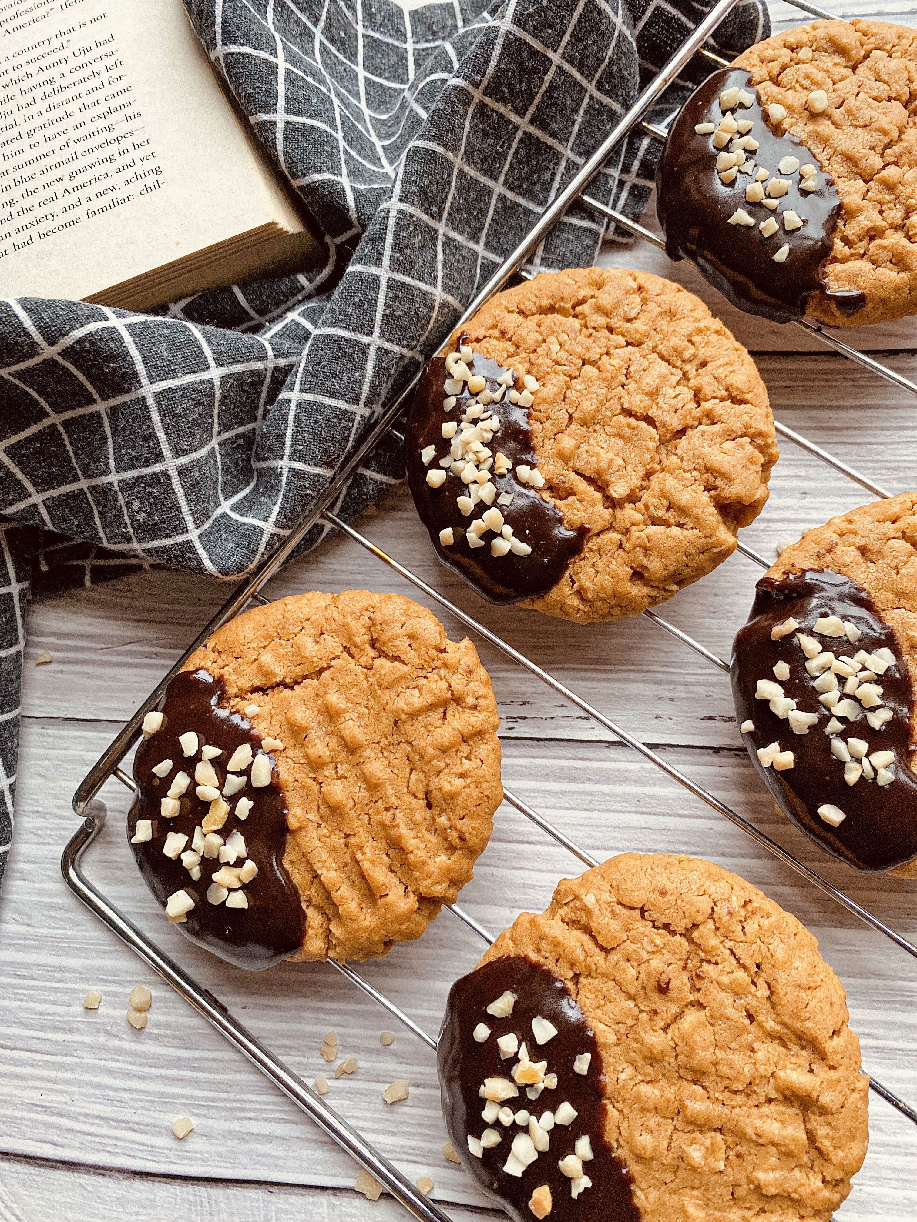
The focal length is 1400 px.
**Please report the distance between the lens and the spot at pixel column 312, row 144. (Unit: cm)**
26.7 centimetres.

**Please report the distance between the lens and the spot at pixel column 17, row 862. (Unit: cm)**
27.7 centimetres.

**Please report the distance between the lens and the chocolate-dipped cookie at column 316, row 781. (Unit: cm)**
25.0 centimetres.

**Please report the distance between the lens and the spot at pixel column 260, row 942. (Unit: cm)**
24.7 centimetres.

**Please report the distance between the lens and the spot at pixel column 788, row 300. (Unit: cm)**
25.7 centimetres.

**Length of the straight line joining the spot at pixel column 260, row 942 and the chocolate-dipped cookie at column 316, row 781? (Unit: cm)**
3.0 centimetres.

